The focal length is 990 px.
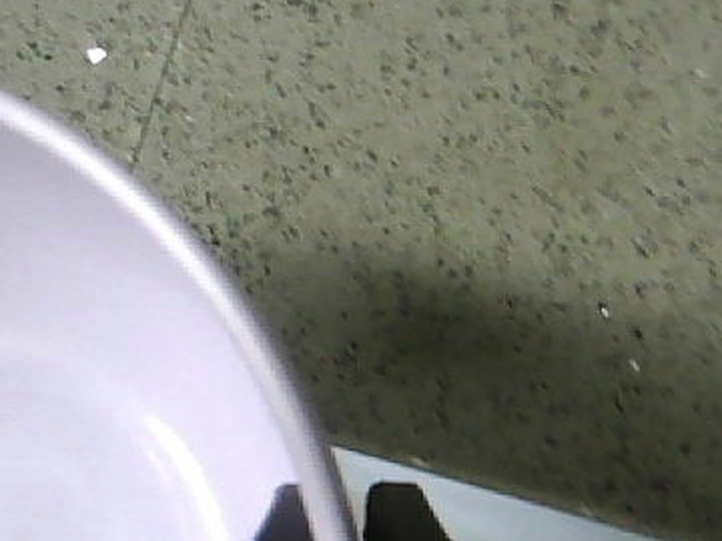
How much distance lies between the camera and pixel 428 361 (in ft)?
0.781

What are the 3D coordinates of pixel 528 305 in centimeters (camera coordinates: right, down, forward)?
(4.0, 0.8, 23.7)

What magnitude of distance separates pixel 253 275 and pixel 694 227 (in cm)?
10.7

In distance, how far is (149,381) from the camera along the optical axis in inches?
5.77

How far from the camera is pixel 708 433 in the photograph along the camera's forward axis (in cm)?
22.2

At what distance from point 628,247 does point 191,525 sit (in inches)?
5.17

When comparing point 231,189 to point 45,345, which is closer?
point 45,345

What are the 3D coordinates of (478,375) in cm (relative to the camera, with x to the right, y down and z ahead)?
(2.8, 2.5, 23.5)

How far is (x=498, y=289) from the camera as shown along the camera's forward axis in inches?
9.42

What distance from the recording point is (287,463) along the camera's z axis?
12.7cm

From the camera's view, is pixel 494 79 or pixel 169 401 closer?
pixel 169 401

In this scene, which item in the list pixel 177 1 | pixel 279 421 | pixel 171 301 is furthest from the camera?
pixel 177 1

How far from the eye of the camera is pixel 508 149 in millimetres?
248

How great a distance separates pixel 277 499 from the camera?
0.358 feet

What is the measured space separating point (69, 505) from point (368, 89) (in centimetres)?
14.3

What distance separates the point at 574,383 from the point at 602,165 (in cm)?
5.4

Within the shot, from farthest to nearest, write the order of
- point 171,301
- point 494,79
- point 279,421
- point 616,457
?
point 494,79, point 616,457, point 171,301, point 279,421

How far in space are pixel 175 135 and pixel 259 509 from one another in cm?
15.1

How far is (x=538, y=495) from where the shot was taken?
22.6 centimetres

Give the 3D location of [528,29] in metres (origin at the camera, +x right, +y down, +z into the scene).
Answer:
(0.042, -0.061, 0.256)

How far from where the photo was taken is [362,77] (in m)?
0.261

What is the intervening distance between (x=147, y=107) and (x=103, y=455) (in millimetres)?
139
